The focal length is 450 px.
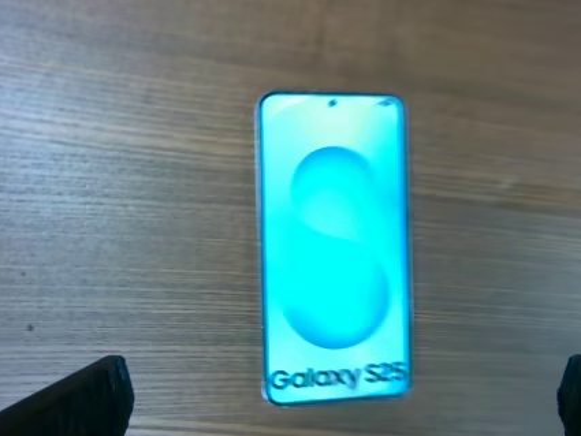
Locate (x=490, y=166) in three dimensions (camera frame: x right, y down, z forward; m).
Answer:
(0.103, -0.027, 0.219)

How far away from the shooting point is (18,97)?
213 millimetres

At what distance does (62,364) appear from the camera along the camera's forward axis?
0.21m

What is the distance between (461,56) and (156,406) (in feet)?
0.74

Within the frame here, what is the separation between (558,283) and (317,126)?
5.93 inches

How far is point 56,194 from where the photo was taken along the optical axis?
0.21 metres

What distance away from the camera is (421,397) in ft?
0.70

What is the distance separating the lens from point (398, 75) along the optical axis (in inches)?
8.61

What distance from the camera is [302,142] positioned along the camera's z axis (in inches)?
8.21

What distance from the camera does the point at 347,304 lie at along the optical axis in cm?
20.5

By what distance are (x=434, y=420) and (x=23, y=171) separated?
225 mm

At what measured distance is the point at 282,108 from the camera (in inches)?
8.24

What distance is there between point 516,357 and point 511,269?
0.05m

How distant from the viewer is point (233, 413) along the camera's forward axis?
0.693 feet

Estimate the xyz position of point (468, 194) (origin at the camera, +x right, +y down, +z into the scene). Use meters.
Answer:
(0.091, -0.012, 0.218)

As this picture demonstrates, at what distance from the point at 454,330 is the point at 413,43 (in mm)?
148

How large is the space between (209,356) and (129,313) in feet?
0.14

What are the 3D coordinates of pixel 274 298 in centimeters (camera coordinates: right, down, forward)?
(-0.7, 3.7, 20.6)
